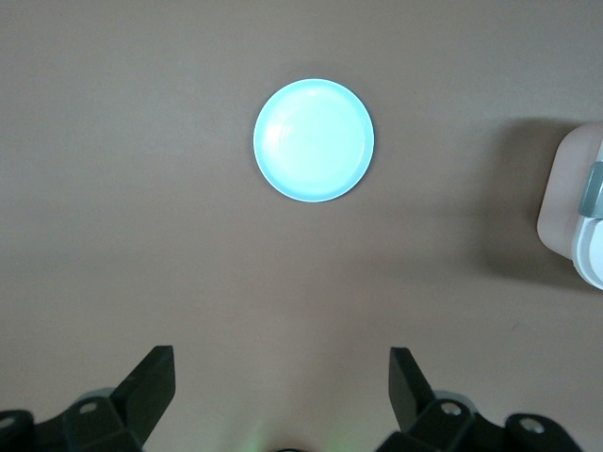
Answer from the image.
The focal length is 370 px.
The estimated depth of the surface at (x=326, y=100) from the camera is 55.8 centimetres.
Seen from the camera, the surface at (x=497, y=226) lies at a depth of 58.3 centimetres.
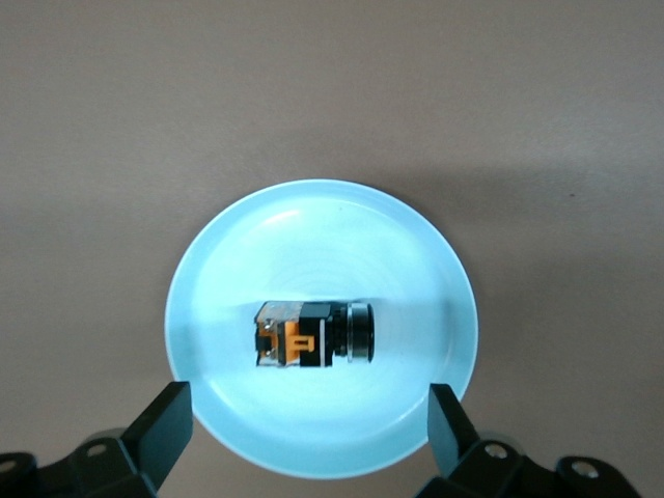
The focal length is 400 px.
The estimated depth of the surface at (x=294, y=281) from the camera is 24.7 centimetres.
Seen from the camera, the surface at (x=328, y=209) lies at a depth of 23.5 centimetres.
